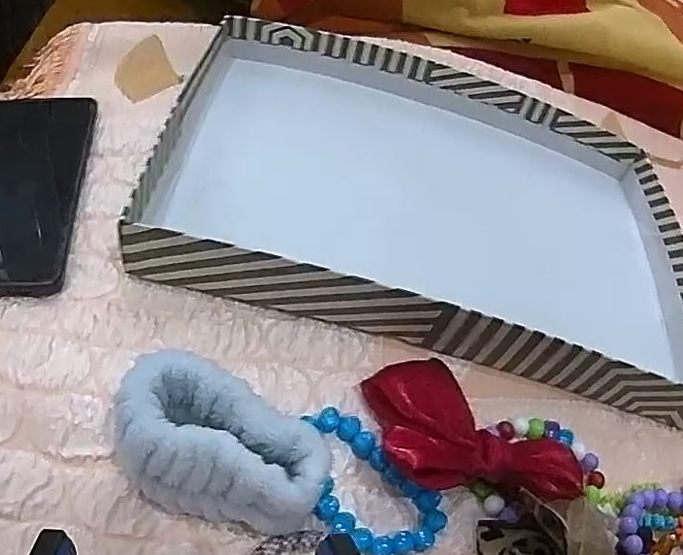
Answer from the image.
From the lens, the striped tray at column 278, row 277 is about 0.260 m away.
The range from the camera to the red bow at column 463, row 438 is 0.239 m.
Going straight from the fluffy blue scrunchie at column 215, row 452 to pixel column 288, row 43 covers 0.313 m.
